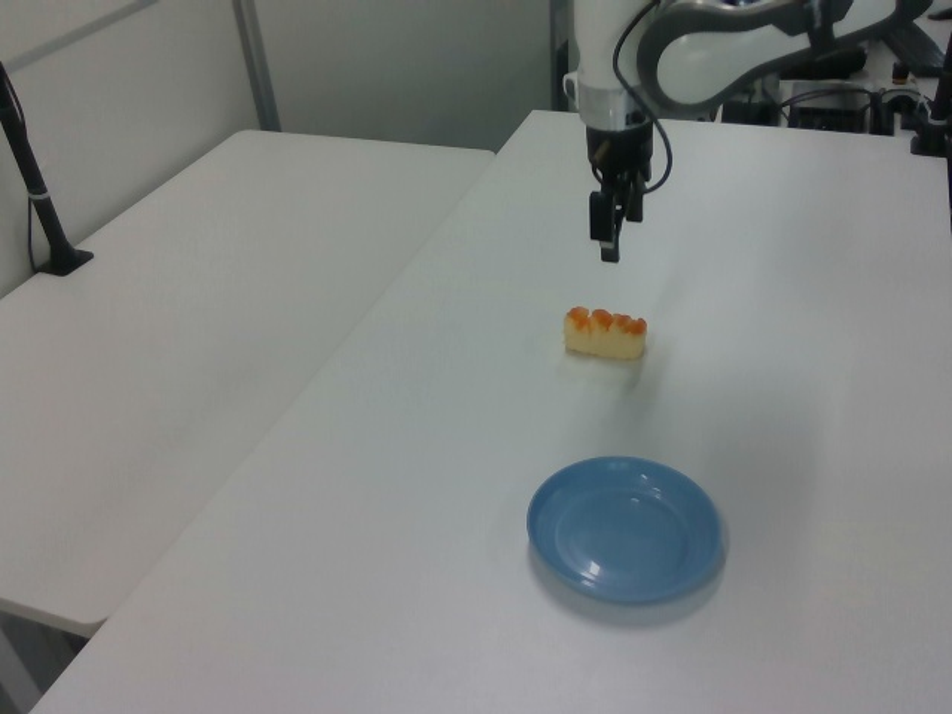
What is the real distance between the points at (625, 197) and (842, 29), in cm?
31.2
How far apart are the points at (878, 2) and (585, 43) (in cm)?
28.2
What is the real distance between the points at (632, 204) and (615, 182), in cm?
11.4
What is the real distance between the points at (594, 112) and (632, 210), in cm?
19.5
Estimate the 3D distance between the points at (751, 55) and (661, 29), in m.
0.086
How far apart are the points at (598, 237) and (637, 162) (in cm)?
9.4
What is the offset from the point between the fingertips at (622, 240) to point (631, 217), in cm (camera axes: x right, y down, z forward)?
1.6, -3.2, 2.7
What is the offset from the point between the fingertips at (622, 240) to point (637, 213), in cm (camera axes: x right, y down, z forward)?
2.2, -3.6, 1.8
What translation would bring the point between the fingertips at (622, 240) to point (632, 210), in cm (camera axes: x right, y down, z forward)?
1.6, -4.0, 1.9
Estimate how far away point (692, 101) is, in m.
0.857
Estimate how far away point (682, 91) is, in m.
0.849
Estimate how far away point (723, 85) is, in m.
0.843
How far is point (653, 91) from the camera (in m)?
0.872
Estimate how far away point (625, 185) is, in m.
1.055
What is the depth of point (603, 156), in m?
1.023
